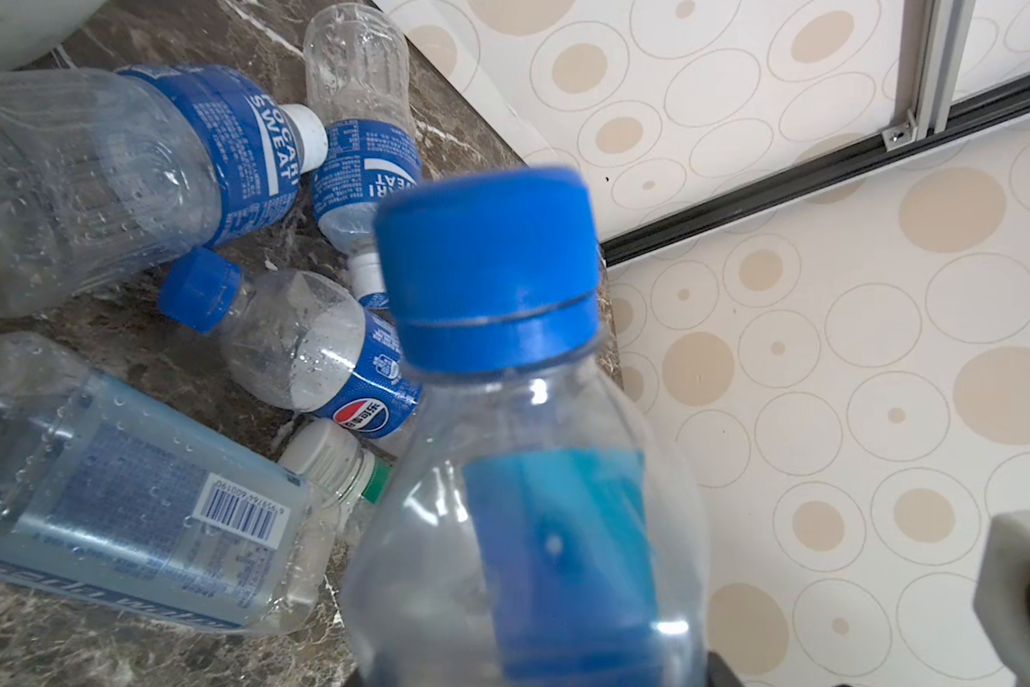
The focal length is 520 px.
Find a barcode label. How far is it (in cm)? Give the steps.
Pixel: (237, 510)
Edges: (200, 494), (284, 527)
Size in pixels = √((284 − 200)² + (527 − 494)²) = 90 px
Physical size ≈ 3.0 cm
Depth = focal length × physical size ÷ size in pixels = 520 × 3.0 ÷ 90 = 17.3 cm
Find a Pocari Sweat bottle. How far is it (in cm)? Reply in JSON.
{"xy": [98, 172], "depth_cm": 16.3}
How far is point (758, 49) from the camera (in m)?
0.54
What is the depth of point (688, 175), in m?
0.72
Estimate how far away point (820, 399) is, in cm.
67.4
